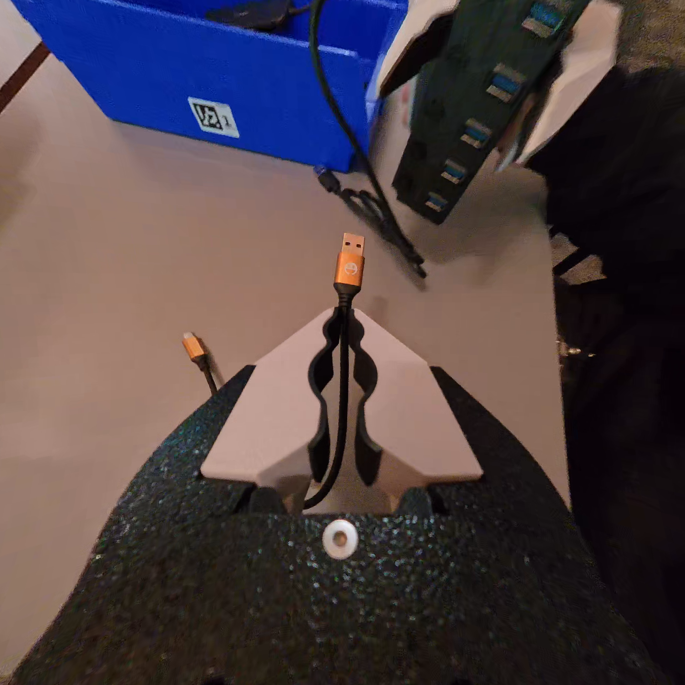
Is the spot at column 18, row 516 more distant from the camera than 31 centimeters? Yes or no?
no
Say whether the hub at column 478, row 111 sits closer to the lens than the blue bin at column 207, row 70 does. Yes or no?
yes
What's the distance between the tan table at column 111, row 259 and the hub at column 478, row 111?
~29.7 centimeters
Work out how much farther the spot at column 598, row 343 lies from the camera than the tan table at column 111, row 259 does.
~4.4 centimeters
